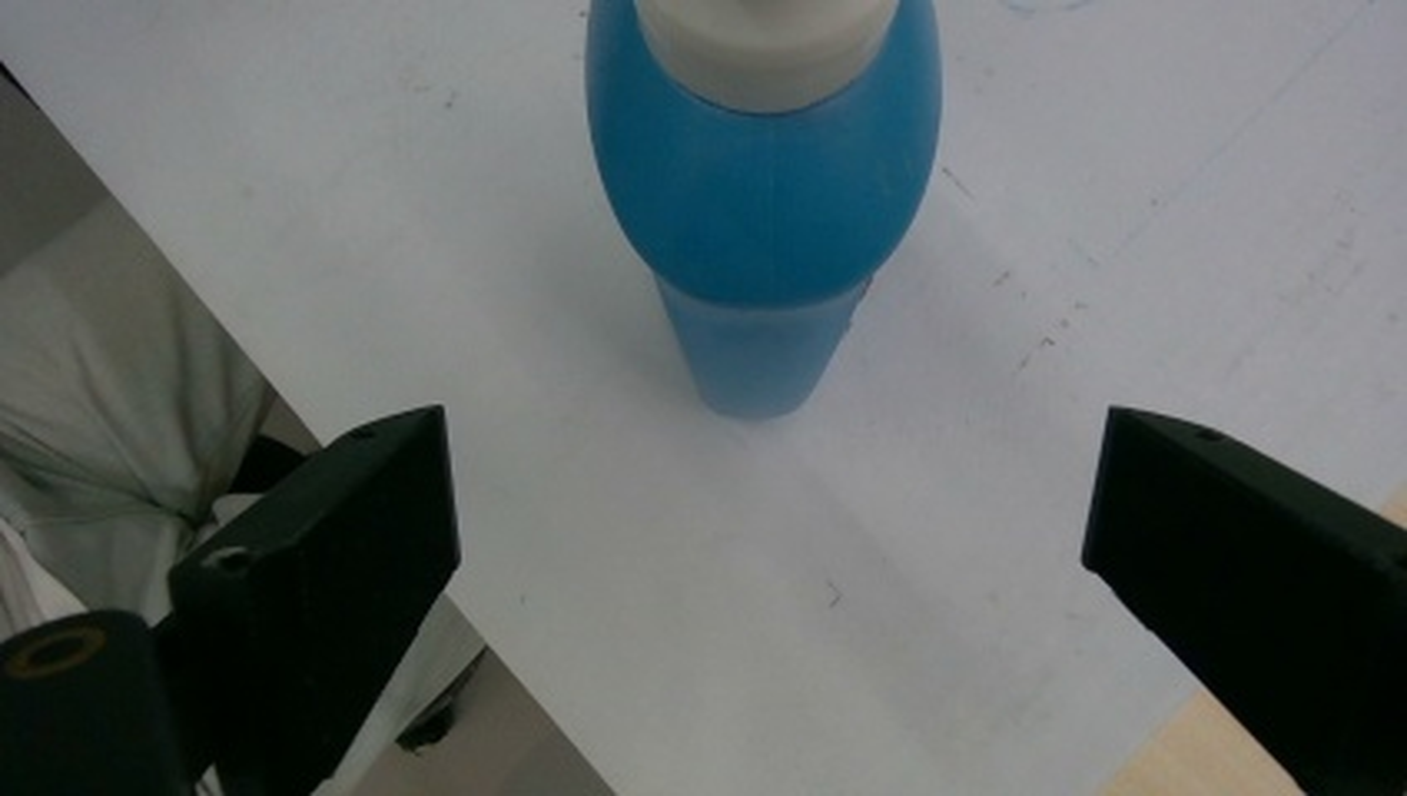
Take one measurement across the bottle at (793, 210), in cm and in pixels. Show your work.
Real size ≈ 4.4 cm
Endpoints: (612, 210), (917, 210)
Size in pixels = 917 - 612 = 305 px
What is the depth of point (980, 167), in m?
0.261
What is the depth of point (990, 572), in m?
0.245
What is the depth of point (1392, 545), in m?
0.064
